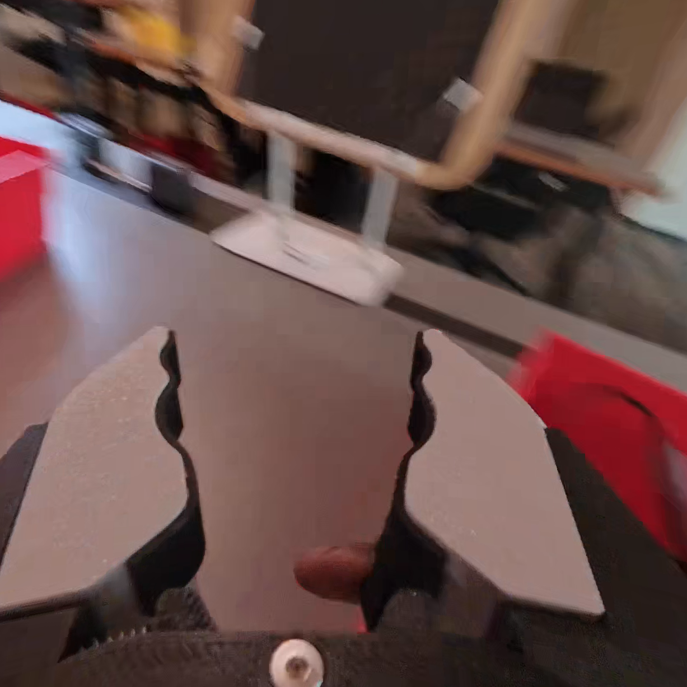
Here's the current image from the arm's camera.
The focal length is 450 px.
[request] Camera distance of pixel (680,551)? In m, please.
[reply] 0.322
[request] Next: pixel (168,139) or pixel (355,492), which is closer to the camera?
[reply] pixel (355,492)
[request] Is pixel (626,576) nearer than 0.03 meters to the camera or not? True or false?
[reply] False.
[request] From where the camera stands, is pixel (18,249) or pixel (677,67) closer?
[reply] pixel (18,249)
[request] How far is pixel (595,583) from me, looking through this camera? In m, please.
[reply] 0.066
